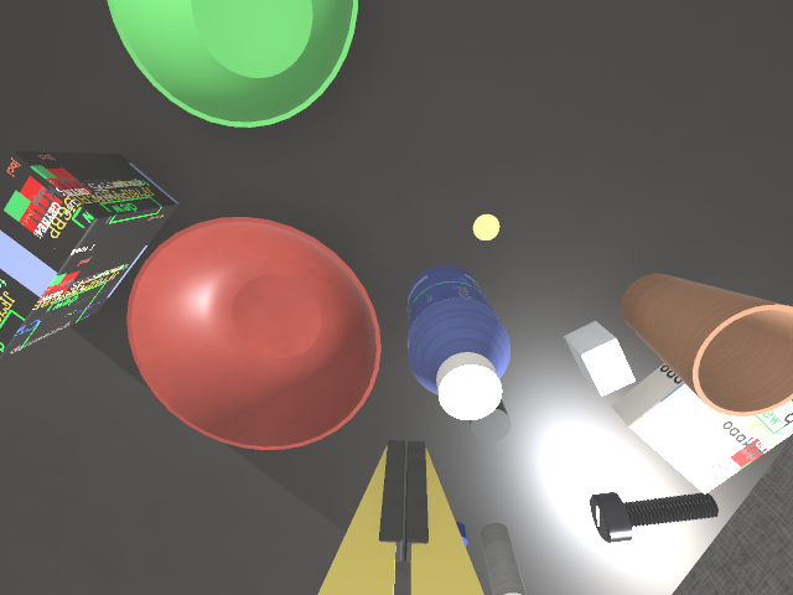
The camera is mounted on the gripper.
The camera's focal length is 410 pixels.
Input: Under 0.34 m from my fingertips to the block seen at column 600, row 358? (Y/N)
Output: Y.
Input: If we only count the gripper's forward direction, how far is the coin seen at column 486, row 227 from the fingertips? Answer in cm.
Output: It's 19 cm.
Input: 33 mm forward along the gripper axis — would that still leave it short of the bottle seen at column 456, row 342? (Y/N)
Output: Y.
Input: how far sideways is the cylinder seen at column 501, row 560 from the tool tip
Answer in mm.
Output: Roughly 81 mm to the right.
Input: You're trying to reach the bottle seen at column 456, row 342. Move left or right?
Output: Right, judging by the image.
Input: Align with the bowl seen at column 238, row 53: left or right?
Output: Easy: left.
